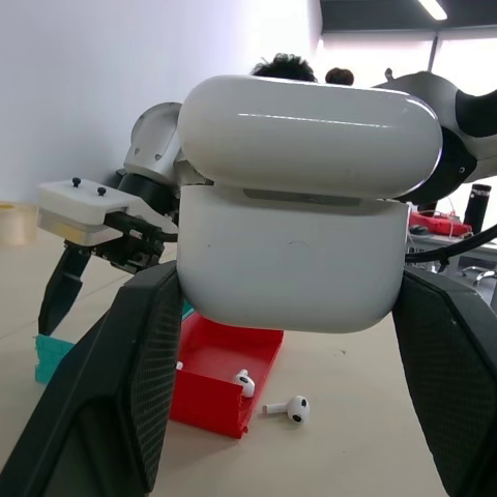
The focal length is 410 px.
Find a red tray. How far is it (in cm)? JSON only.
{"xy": [214, 351], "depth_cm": 38.3}
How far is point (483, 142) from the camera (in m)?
0.290
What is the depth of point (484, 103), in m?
0.288
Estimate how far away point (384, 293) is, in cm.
8.7
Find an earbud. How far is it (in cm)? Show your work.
Position in the image: (297, 409)
Edges: (263, 409), (309, 409)
Size in the image = 309 - 263 = 46 px
Actual size: about 3.5 cm
Depth = focal length * actual size / size in the image = 410 * 3.5 / 46 = 31.2 cm
